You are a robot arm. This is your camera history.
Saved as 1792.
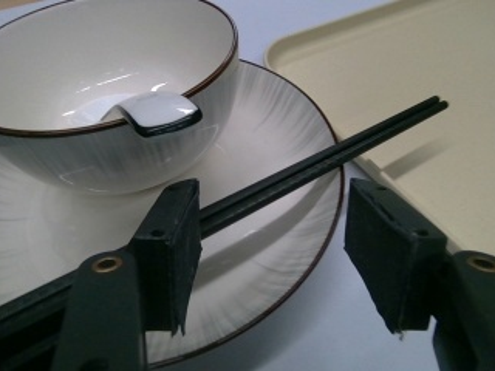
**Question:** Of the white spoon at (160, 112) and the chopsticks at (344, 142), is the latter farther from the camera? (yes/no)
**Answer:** yes

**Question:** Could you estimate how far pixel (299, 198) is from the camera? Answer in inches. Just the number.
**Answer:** 6

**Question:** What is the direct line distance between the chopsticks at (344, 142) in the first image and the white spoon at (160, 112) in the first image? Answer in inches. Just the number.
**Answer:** 4

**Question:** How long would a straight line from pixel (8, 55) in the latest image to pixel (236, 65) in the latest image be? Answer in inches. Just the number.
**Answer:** 4

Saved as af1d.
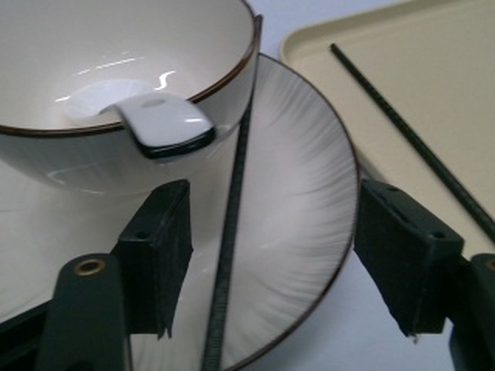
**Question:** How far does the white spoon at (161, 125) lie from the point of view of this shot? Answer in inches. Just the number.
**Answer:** 3

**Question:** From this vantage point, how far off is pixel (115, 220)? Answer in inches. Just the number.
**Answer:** 6

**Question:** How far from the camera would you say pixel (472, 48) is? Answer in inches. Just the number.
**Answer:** 10

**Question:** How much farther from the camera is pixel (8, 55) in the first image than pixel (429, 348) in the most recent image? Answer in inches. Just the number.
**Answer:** 1

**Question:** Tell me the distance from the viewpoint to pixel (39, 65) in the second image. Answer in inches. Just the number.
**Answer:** 6

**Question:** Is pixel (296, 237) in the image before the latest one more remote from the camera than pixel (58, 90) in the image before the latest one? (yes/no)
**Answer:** no

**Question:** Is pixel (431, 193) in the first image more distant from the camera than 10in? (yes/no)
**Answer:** no

